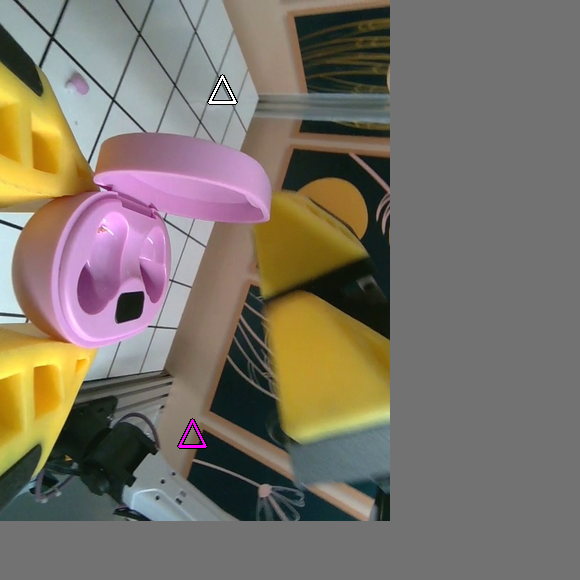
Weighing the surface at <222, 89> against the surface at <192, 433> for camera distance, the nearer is the surface at <222, 89>.
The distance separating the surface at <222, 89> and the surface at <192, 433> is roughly 0.752 m.
